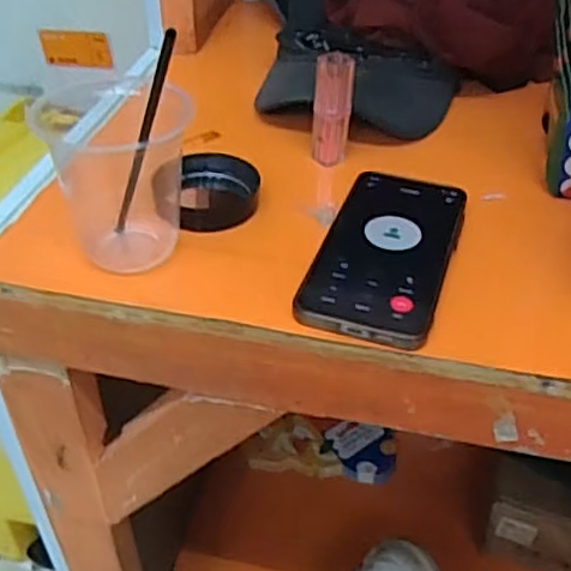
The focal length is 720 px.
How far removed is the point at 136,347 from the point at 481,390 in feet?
0.69

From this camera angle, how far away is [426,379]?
413 mm

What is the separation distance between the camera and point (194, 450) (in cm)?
51.0

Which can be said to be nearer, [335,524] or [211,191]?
[211,191]

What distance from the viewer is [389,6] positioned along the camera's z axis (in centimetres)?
61.4

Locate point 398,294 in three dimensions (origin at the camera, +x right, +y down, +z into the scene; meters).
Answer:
(0.067, 0.005, 0.424)

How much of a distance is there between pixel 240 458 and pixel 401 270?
75.6 centimetres

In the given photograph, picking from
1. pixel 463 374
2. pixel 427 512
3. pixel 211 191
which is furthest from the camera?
pixel 427 512

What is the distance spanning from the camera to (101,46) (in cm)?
111.3

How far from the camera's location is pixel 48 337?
1.527 ft

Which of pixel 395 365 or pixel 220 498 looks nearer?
pixel 395 365

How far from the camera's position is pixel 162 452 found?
0.52 m

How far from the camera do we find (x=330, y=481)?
111.6 centimetres

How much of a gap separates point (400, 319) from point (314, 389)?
2.74 inches

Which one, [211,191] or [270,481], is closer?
[211,191]

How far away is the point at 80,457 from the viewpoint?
0.55 meters

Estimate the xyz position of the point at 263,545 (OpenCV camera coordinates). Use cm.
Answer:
(-3.4, 39.9, 111.8)

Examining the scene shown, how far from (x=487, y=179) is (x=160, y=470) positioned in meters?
0.32

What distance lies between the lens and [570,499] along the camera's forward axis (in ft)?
3.13

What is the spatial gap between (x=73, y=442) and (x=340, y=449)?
2.106ft

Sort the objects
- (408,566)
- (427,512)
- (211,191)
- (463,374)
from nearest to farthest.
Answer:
(463,374) < (211,191) < (408,566) < (427,512)

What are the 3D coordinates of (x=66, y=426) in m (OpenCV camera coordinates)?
(-0.160, 0.103, 0.534)

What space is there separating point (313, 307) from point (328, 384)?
4.8 cm
